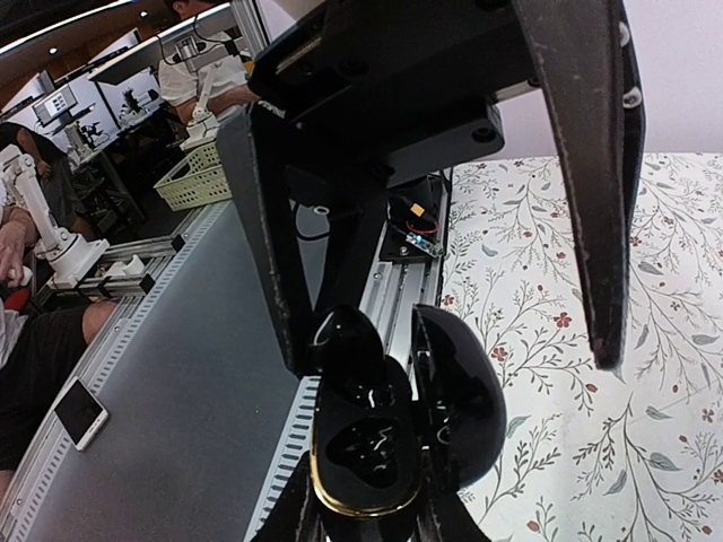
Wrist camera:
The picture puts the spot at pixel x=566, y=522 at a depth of 21.7 centimeters.
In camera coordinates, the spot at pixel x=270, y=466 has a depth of 32.4 centimeters.
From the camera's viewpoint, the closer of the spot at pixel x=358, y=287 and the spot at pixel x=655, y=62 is the spot at pixel x=358, y=287.
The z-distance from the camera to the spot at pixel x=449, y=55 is 9.0 centimeters.
